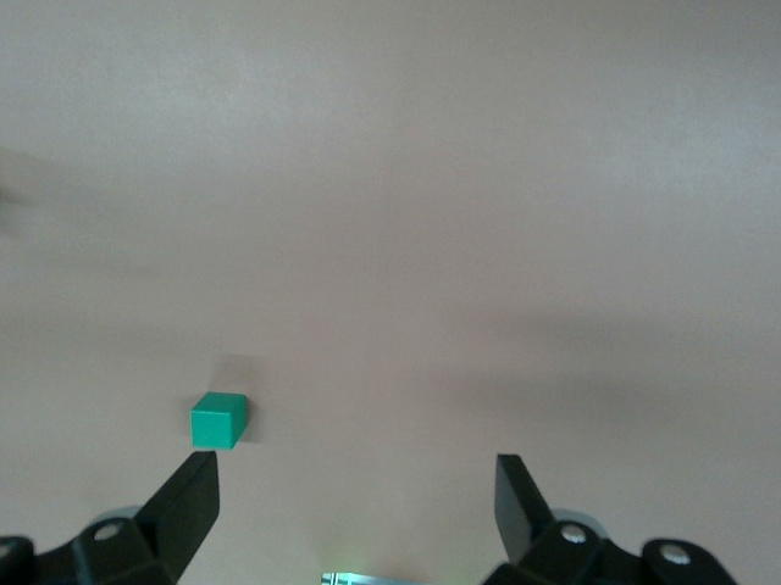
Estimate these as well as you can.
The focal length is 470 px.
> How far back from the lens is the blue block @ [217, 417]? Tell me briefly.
The depth of the blue block @ [217, 417] is 54 centimetres.
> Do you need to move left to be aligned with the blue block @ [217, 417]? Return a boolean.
true
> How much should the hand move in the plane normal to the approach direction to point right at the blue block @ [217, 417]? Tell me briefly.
Shift 19 centimetres to the left and 13 centimetres down.
